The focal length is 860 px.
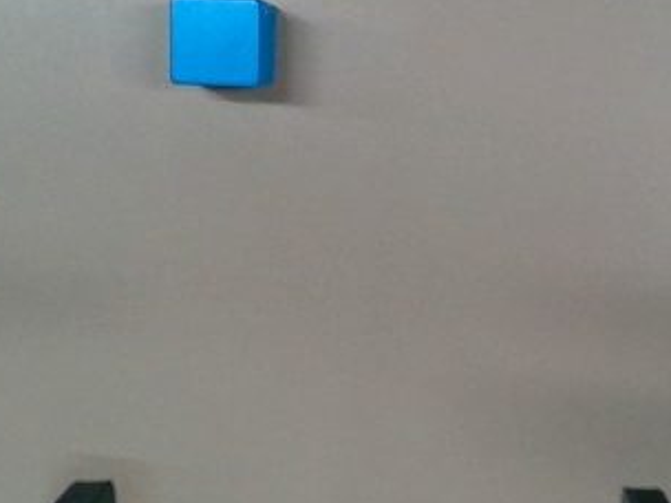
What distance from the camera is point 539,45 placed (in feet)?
1.641

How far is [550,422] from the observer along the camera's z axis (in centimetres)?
54.8

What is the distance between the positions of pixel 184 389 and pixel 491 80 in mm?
278

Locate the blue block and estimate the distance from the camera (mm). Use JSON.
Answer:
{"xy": [219, 40], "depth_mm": 476}

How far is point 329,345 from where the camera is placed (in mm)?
554

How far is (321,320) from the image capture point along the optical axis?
1.810ft

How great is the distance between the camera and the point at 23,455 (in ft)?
1.951

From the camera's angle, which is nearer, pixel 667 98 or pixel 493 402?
pixel 667 98

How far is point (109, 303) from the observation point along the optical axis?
566 millimetres

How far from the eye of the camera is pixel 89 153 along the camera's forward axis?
547 millimetres

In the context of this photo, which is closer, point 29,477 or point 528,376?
point 528,376

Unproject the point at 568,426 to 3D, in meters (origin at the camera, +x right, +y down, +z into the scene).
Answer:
(0.151, 0.114, 0.547)

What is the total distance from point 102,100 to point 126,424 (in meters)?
0.210

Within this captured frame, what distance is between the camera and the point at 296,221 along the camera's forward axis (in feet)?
1.773

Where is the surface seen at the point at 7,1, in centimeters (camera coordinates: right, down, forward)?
(-19.8, -15.3, 53.3)

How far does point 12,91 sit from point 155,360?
0.190m

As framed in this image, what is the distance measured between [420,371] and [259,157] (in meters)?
0.170

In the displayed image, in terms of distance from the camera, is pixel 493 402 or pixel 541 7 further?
pixel 493 402
